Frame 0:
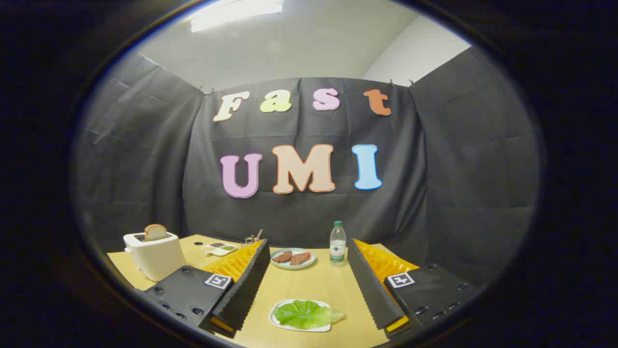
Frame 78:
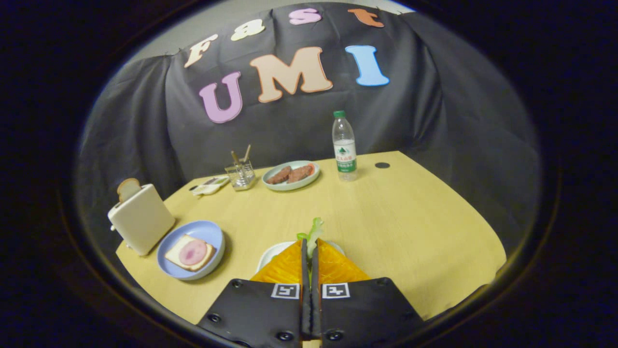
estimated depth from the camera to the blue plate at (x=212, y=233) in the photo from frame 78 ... 31.7 cm
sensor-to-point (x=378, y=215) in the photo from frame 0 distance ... 87.2 cm
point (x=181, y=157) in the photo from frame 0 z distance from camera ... 89.7 cm
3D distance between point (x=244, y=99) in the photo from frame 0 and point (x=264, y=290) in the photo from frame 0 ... 143.6 cm
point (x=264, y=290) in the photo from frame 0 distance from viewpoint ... 38.2 cm
